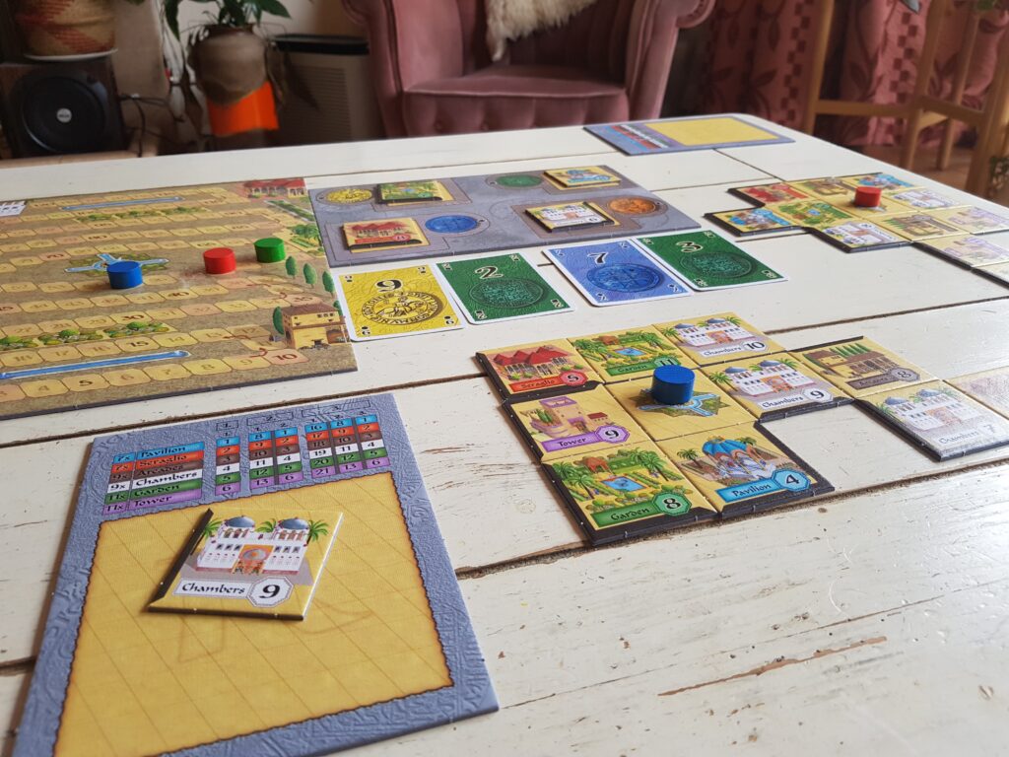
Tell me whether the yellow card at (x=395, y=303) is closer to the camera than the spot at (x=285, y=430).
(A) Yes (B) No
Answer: B
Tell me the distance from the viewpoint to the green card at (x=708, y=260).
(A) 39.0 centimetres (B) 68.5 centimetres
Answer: B
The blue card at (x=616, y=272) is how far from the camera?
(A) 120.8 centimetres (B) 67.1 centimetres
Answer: B
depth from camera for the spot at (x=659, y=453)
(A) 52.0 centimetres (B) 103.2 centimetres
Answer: A
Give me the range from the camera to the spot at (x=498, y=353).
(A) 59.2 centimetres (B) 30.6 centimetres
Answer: A
